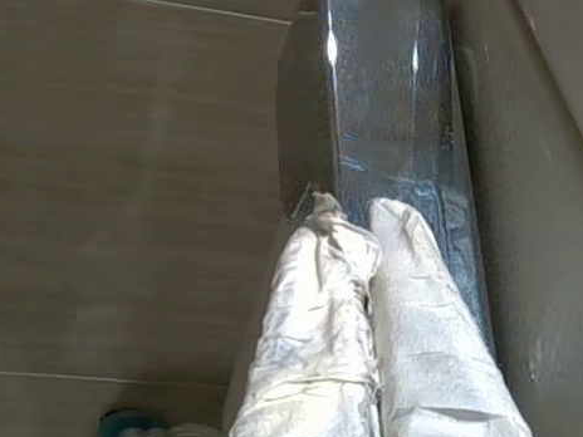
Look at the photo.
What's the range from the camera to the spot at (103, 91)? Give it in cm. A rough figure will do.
The spot at (103, 91) lies at roughly 40 centimeters from the camera.
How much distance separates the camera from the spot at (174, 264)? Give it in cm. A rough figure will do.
Relative to the camera, the spot at (174, 264) sits at a depth of 51 centimeters.
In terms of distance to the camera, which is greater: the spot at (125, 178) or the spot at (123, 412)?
Of the spot at (125, 178) and the spot at (123, 412), the more remote from the camera is the spot at (123, 412).
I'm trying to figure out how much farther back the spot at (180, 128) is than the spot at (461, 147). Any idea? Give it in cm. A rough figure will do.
How much farther the spot at (180, 128) is than the spot at (461, 147) from the camera: 26 centimeters.
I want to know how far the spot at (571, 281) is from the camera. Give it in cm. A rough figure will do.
Relative to the camera, the spot at (571, 281) sits at a depth of 14 centimeters.
